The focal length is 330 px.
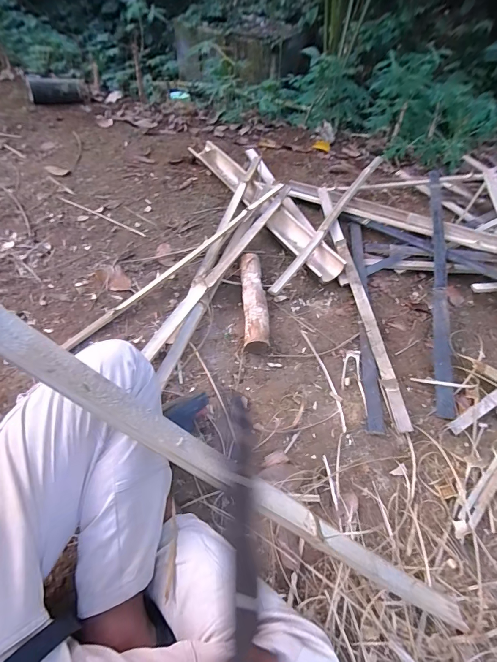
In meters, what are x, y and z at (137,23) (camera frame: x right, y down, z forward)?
(-0.529, -1.465, 1.562)

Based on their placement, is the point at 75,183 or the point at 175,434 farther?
the point at 75,183

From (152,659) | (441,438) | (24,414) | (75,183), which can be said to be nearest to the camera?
(152,659)

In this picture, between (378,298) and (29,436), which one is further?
(378,298)

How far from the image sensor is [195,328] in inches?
32.68

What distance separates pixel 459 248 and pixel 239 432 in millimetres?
864

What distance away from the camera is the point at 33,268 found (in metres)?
0.943

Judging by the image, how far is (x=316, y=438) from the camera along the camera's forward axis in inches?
27.49

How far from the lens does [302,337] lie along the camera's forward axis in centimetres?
85.2

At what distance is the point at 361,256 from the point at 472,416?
549mm

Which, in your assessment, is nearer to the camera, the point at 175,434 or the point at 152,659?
the point at 175,434

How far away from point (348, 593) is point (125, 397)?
515mm

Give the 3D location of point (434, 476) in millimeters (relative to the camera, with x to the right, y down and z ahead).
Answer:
(374, 293, 660)

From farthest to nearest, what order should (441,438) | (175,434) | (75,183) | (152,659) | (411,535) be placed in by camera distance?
(75,183)
(441,438)
(411,535)
(152,659)
(175,434)

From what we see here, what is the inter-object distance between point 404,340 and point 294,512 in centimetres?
64.5

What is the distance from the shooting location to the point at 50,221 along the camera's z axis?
3.567 feet

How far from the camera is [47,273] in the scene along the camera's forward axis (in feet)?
3.072

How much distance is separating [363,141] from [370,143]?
39 mm

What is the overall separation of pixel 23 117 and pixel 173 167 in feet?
3.189

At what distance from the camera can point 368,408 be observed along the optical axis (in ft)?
2.422

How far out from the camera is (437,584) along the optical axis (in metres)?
0.553

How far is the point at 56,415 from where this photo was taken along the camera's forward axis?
1.461ft

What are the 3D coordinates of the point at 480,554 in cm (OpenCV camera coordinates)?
(42.0, 40.5, 59.2)
